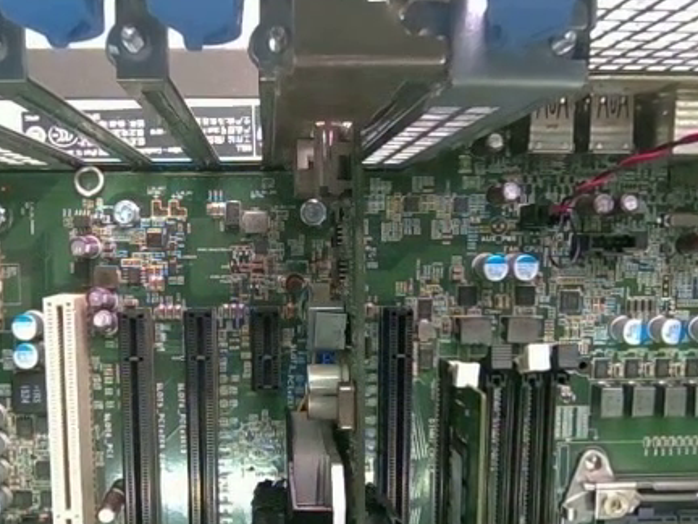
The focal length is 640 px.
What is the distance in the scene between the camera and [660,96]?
0.619 feet

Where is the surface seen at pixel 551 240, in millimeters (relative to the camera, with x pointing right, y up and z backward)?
(64, 7, -211)

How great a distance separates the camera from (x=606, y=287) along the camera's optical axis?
214mm

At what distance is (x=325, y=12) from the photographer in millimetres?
91

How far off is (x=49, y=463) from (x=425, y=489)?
0.402ft

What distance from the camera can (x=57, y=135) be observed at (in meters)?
0.140

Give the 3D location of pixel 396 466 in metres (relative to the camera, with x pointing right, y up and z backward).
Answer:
(0.015, -0.066, -0.203)

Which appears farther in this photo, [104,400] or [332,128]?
[104,400]

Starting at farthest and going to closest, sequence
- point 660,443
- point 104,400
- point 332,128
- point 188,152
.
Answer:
point 660,443, point 104,400, point 188,152, point 332,128

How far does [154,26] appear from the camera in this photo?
0.286ft

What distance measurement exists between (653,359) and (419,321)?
79 millimetres

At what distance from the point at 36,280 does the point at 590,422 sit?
185mm

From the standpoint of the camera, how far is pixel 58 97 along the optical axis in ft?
0.333

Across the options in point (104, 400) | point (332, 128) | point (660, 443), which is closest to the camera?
point (332, 128)

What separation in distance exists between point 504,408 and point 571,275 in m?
0.048

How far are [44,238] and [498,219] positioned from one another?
0.143 meters

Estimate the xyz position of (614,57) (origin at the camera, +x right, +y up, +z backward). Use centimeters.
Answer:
(6.2, 4.8, -15.9)

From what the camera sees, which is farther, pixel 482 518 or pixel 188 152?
pixel 482 518

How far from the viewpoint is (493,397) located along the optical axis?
207 mm

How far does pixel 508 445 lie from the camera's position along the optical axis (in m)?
0.209

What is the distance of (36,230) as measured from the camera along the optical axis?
190 millimetres

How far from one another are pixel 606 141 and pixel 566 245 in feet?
0.111

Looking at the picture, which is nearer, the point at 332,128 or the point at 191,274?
the point at 332,128
